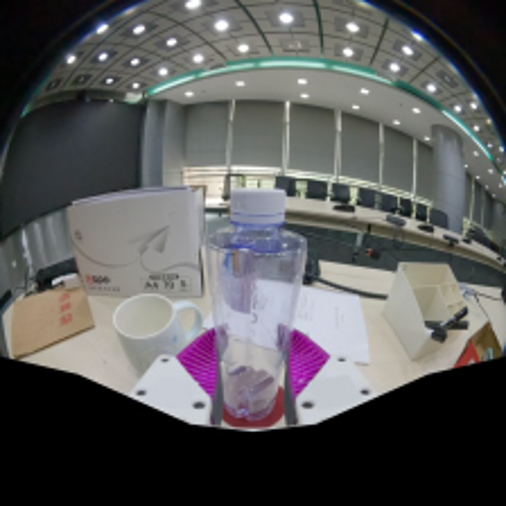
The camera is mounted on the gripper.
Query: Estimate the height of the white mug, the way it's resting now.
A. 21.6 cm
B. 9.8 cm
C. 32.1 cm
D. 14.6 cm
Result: B
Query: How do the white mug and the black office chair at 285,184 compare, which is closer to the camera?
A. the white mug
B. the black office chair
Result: A
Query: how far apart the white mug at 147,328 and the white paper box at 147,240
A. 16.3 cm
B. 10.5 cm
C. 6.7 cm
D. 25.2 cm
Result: A
